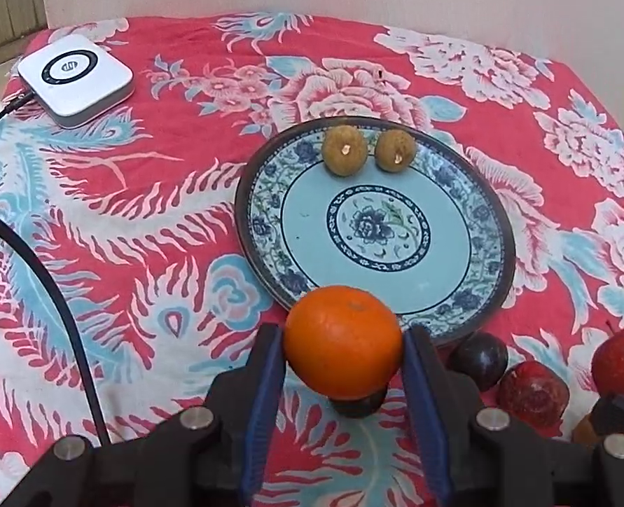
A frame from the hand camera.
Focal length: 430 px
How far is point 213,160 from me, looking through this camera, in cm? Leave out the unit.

23.3

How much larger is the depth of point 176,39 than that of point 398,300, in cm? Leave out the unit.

9.6

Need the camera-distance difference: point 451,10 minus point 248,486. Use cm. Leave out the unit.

27.7

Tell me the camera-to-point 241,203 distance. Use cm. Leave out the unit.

20.4

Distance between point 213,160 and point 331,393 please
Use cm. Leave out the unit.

16.2

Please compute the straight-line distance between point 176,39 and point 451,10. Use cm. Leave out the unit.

25.6

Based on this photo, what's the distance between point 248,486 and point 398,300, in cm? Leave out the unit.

14.0

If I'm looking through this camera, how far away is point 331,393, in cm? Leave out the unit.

11.3

